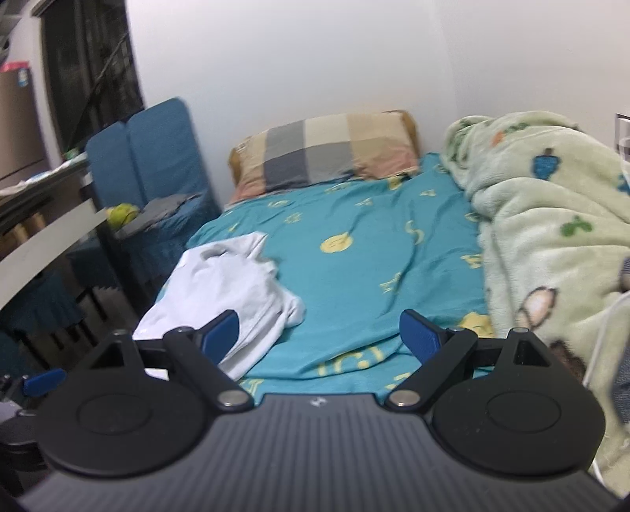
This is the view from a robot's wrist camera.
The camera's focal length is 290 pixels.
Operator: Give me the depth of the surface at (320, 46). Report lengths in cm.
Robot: 113.3
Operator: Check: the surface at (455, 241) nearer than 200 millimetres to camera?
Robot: no
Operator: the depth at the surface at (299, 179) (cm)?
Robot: 102.6
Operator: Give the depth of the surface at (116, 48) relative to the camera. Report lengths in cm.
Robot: 110.5
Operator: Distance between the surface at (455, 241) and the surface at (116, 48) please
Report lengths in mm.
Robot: 1925
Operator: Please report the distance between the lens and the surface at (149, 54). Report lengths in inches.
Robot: 43.7
